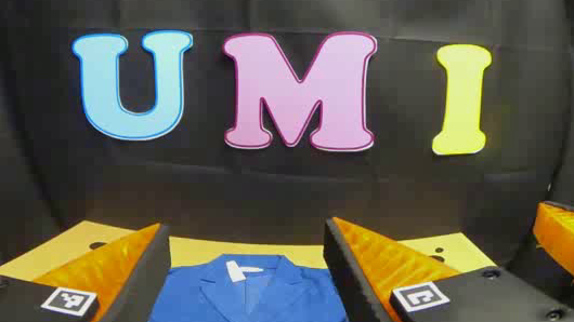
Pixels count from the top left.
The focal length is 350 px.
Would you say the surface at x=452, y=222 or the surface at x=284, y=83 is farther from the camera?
The surface at x=452, y=222

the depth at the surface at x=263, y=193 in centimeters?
91.6 cm

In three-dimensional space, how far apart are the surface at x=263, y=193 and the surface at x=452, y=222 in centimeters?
55.1 cm

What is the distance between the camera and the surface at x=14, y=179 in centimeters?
93.6 cm

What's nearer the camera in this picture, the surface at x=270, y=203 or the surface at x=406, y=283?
The surface at x=406, y=283

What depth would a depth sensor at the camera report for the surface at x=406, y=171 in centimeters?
87.5 cm

